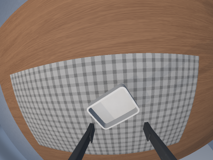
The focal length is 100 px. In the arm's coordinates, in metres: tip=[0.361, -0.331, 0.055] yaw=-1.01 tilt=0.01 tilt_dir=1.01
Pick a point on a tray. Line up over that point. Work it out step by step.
Tray: at (113, 107)
Spot straight below the gripper: (118, 109)
Offset right in the picture ≈ -0.010 m
Offset up in the picture ≈ 0.004 m
Picture right, in the arm's axes = (cos(yaw), sin(yaw)) = (cos(-1.01), sin(-1.01)) = (0.532, -0.847)
Picture up, in the arm's axes = (-sin(yaw), cos(yaw)) = (0.847, 0.532)
Move = offset right × picture right + offset up × picture up = -0.010 × (0.532, -0.847) + 0.004 × (0.847, 0.532) = (-0.002, 0.011) m
Goal = tip + move = (0.361, -0.331) + (-0.002, 0.011) = (0.359, -0.320) m
Distance to move = √((-0.002)² + 0.011²) = 0.011 m
Lined up before the move (within 0.02 m)? 0.011 < 0.02, so yes
